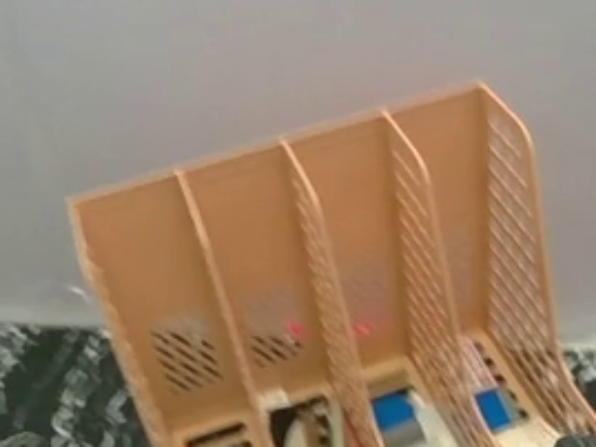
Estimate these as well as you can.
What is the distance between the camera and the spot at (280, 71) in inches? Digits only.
29.2

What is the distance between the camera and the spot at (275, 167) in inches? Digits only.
26.3

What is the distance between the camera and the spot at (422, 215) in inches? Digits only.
25.6

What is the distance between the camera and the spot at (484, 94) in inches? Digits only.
26.5

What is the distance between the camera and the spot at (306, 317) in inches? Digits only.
30.0

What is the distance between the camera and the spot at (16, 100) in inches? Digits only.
32.3

